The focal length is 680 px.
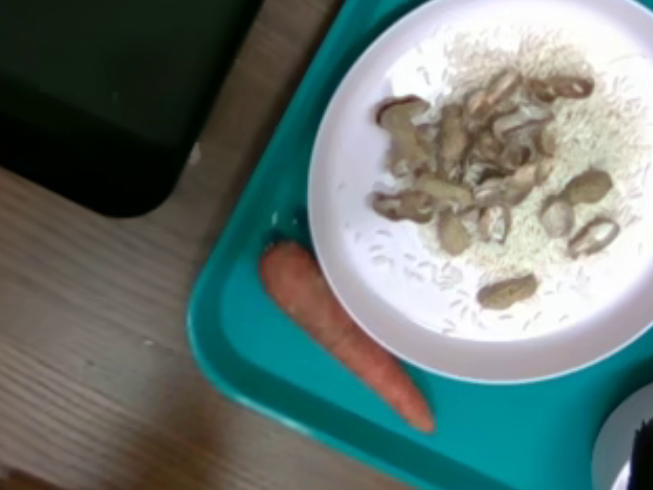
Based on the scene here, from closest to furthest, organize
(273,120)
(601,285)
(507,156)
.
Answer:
1. (507,156)
2. (273,120)
3. (601,285)

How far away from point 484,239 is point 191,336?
0.475 ft

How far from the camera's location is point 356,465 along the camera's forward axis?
370mm

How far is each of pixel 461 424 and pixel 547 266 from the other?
9.6 centimetres

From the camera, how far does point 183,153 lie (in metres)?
0.31

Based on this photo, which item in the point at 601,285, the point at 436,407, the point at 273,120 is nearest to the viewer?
the point at 273,120

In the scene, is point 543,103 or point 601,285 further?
point 601,285

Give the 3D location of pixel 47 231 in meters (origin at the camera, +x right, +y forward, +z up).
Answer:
(-0.135, 0.325, 0.007)

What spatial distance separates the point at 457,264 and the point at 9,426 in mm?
245

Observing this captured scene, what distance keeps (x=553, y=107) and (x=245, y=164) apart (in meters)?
0.14

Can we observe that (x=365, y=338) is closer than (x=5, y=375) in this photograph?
Yes

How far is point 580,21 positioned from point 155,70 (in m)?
0.19

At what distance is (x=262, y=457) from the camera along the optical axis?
0.37m

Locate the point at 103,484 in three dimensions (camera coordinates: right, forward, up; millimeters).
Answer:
(-120, 369, -128)

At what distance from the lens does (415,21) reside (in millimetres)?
279

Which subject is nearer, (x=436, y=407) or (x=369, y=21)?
(x=369, y=21)

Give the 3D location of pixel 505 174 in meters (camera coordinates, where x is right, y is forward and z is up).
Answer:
(0.075, 0.286, 0.030)

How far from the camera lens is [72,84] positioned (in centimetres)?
30.0

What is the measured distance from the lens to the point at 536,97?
292 mm

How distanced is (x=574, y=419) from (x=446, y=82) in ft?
0.62

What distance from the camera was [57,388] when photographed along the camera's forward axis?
35.0 centimetres

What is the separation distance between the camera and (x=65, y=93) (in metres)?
0.30

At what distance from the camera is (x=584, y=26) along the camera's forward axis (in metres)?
0.29
